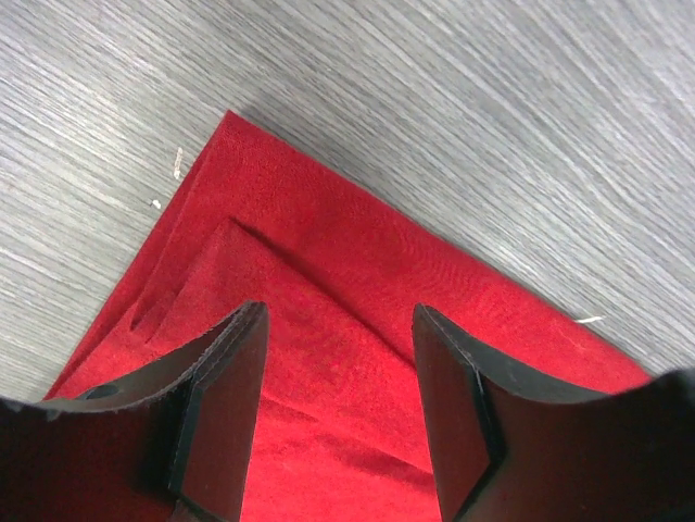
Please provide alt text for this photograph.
A folded red cloth lies on a grey, streaked surface, with two dark gripper fingers at the bottom of the view.
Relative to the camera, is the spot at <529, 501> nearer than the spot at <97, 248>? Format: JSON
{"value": true}
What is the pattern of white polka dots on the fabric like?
The fabric has no white polka dots; it is plain red.
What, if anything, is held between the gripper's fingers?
The fingers are open and do not appear to be gripping anything, although they are positioned over the red cloth.
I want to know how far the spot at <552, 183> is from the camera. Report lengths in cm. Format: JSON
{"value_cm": 17.1}
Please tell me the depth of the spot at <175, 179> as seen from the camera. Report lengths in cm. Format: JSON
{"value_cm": 15.6}
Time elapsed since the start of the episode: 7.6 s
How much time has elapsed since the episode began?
7.6 seconds
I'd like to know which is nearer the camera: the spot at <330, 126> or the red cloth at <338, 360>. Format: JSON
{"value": "spot at <330, 126>"}
